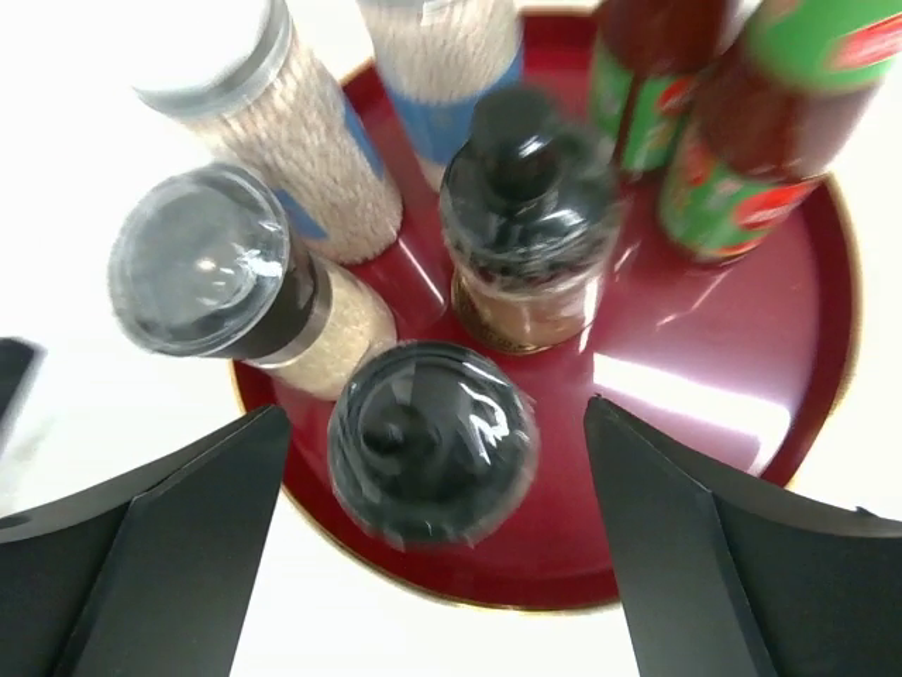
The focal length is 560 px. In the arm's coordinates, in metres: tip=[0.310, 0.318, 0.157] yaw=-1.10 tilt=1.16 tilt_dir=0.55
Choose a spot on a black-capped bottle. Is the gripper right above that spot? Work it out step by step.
Black-capped bottle: pixel (431, 440)
Where the gripper would land: (444, 422)
Error right in the image ~ -0.004 m
Error up in the image ~ -0.005 m
Image right, in the arm's axes = (cos(yaw), sin(yaw)) = (cos(-1.10), sin(-1.10)) = (0.454, -0.891)
Image up, in the arm's axes = (-sin(yaw), cos(yaw)) = (0.891, 0.454)
Move = error right * image right + error up * image up = -0.004 * (0.454, -0.891) + (-0.005) * (0.891, 0.454) = (-0.006, 0.001) m
New position = tip + move = (0.310, 0.318) + (-0.006, 0.001) = (0.304, 0.319) m
Length of the move = sqrt((-0.006)**2 + 0.001**2) = 0.006 m
Lined up (within 0.02 m)? 0.006 < 0.02, so yes
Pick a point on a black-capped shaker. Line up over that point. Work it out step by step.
Black-capped shaker: pixel (524, 212)
Where the gripper would land: (444, 422)
Error right in the image ~ 0.027 m
Error up in the image ~ 0.062 m
Image right, in the arm's axes = (cos(yaw), sin(yaw)) = (cos(-1.10), sin(-1.10)) = (0.454, -0.891)
Image up, in the arm's axes = (-sin(yaw), cos(yaw)) = (0.891, 0.454)
Move = error right * image right + error up * image up = 0.027 * (0.454, -0.891) + 0.062 * (0.891, 0.454) = (0.068, 0.004) m
New position = tip + move = (0.310, 0.318) + (0.068, 0.004) = (0.378, 0.322) m
Length of the move = sqrt(0.068**2 + 0.004**2) = 0.068 m
Already lined up (within 0.02 m)? 0.068 >= 0.02, so no
